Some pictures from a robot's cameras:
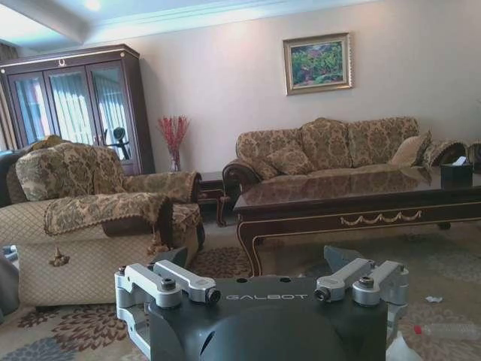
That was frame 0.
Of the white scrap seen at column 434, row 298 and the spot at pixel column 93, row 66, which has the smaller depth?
The white scrap seen at column 434, row 298 is closer.
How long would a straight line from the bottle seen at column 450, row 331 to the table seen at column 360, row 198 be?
Close to 0.71 meters.
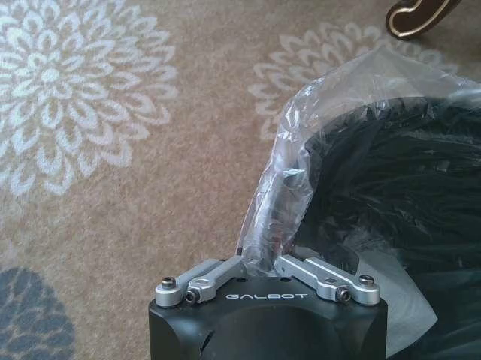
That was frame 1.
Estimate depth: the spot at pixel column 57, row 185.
Looks like 0.44 meters.
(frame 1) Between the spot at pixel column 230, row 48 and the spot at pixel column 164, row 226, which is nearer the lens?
Looks like the spot at pixel column 164, row 226.
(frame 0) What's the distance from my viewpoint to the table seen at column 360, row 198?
About 1.64 meters.
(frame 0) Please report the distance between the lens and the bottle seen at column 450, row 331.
About 1.22 meters from the camera.
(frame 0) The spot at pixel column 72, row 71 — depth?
Depth: 3.32 meters.
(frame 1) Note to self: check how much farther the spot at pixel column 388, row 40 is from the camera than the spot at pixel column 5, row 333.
By about 0.24 meters.
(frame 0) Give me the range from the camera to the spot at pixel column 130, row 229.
It's 1.45 meters away.
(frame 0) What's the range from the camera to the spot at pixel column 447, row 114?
3.47 meters, roughly.
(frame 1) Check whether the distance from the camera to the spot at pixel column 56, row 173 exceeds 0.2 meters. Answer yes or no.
Yes
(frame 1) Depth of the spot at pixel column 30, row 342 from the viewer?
Estimated at 0.36 meters.
